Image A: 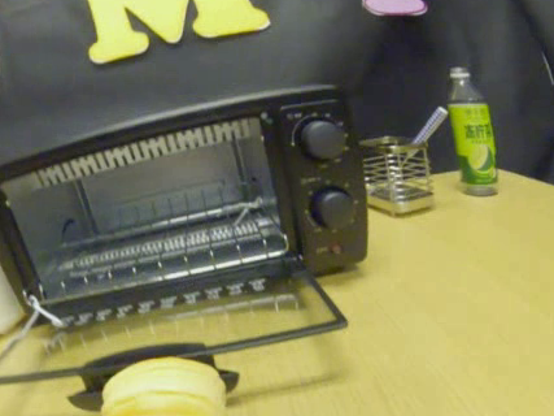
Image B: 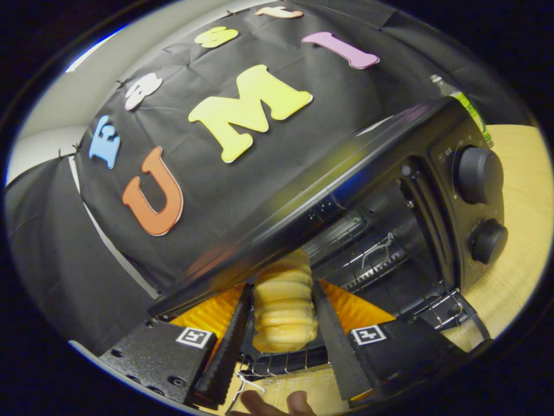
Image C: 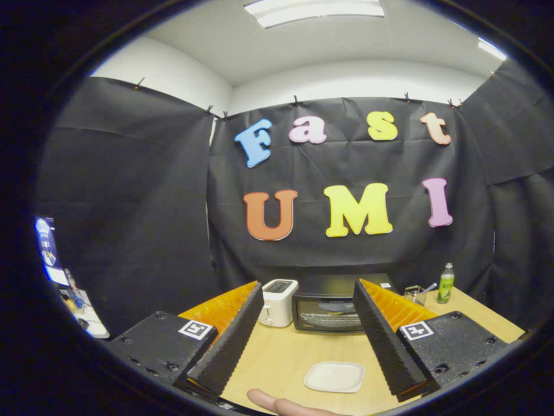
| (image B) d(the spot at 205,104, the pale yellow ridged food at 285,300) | 69.6 cm. |
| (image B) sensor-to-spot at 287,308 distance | 10.6 cm. |
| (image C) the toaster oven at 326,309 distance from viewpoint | 44.2 cm. |
